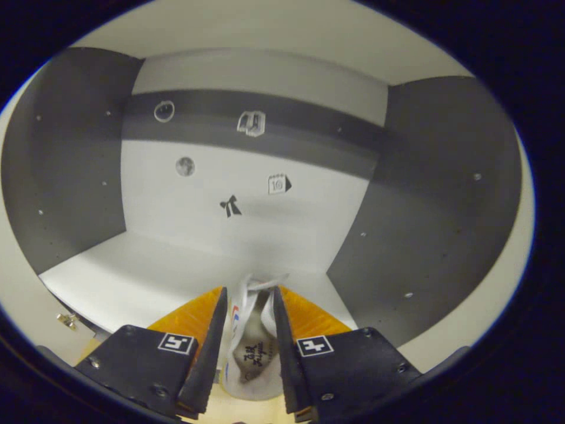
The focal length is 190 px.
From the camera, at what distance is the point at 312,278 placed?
37.4 cm

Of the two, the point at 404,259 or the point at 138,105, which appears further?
the point at 138,105

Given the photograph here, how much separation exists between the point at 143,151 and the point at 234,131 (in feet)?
0.61

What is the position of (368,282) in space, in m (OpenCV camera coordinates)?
(0.137, 0.119, 0.250)

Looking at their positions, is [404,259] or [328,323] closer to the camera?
[328,323]

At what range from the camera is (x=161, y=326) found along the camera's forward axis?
0.06 metres

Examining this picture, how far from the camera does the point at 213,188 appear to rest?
31.9 cm

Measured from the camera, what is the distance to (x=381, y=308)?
0.20 m

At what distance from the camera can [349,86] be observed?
0.25 m

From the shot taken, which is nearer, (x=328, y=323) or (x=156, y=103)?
(x=328, y=323)

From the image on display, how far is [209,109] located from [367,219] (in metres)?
0.35

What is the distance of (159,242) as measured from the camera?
352mm

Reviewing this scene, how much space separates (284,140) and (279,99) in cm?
8.4

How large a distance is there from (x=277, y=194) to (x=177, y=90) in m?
0.29

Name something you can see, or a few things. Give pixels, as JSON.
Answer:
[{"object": "small white shoe", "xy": [253, 347]}]

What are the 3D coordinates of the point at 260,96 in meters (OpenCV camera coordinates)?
(-0.027, -0.219, 0.259)

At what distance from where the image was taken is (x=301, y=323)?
0.281 feet

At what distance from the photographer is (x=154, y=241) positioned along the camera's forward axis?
34.5 centimetres
